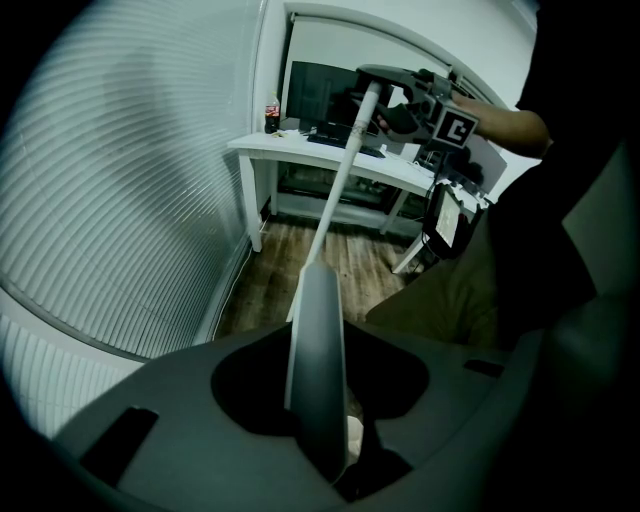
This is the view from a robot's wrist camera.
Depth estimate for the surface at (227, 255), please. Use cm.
85.7 centimeters.
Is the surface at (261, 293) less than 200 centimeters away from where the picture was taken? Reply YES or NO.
YES.
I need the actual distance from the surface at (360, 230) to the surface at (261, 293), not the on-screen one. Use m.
1.111 meters.
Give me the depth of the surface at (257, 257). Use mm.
1050 millimeters.
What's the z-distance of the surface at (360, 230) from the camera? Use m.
1.499 meters.
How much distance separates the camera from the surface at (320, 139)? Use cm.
70.1 centimeters.
